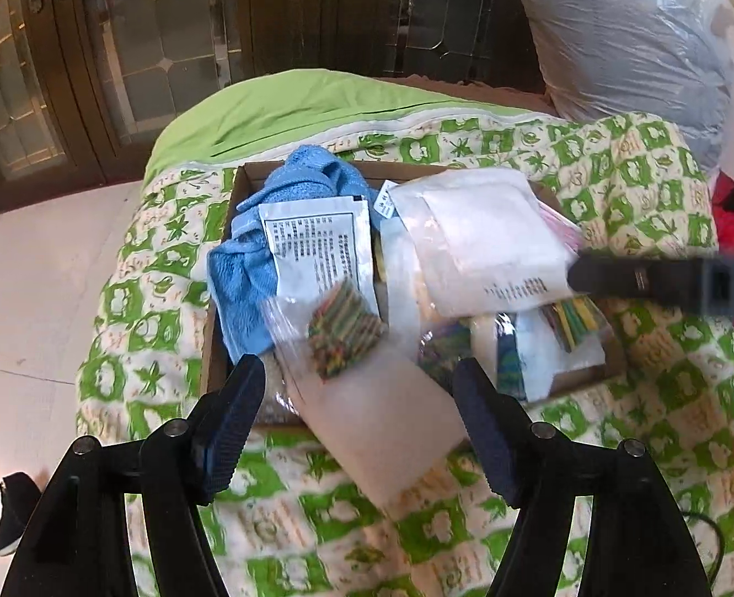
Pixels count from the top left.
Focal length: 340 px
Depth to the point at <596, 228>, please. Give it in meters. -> 0.298 metres.
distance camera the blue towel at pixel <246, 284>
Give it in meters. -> 0.208 metres.
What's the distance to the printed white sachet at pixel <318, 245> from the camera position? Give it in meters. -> 0.203 metres.
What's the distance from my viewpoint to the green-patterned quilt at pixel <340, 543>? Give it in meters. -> 0.162 metres.
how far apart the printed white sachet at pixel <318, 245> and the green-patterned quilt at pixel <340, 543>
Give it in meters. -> 0.181 metres.
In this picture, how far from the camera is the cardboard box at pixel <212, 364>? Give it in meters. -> 0.173 metres.
